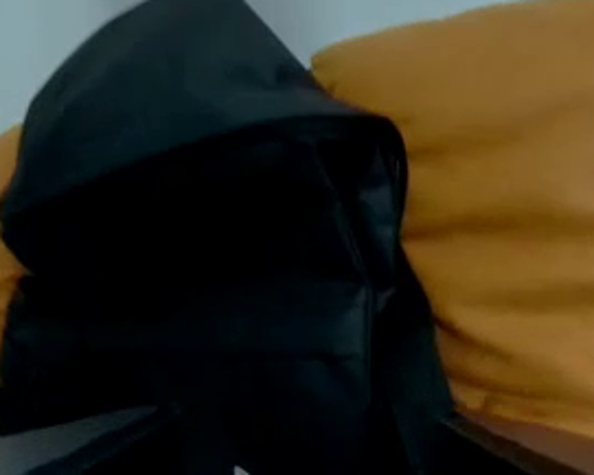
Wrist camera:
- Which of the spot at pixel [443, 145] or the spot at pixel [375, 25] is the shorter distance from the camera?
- the spot at pixel [443, 145]
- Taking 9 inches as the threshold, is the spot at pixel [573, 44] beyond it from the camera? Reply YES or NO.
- NO
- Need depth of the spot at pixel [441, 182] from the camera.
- 5.3 inches
